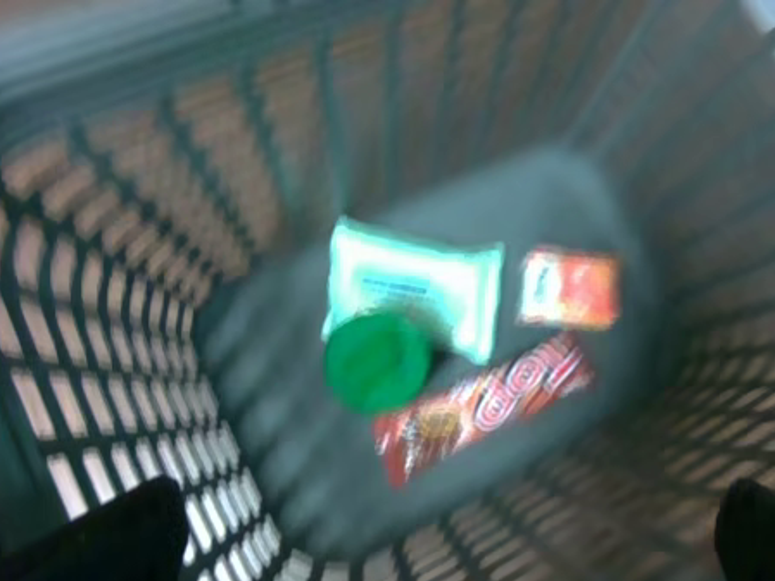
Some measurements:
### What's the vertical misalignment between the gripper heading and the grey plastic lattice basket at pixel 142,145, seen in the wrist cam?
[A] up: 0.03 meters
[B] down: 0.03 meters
[A] up: 0.03 meters

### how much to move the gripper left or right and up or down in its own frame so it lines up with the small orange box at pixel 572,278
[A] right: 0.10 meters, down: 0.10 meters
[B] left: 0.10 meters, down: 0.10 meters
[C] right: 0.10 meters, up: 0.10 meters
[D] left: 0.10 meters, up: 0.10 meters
[A] right: 0.10 meters, down: 0.10 meters

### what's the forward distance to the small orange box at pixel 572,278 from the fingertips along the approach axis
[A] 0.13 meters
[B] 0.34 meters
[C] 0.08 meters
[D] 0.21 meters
[B] 0.34 meters

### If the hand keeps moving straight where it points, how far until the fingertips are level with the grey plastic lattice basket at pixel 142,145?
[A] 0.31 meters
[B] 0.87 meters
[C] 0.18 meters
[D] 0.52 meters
[C] 0.18 meters

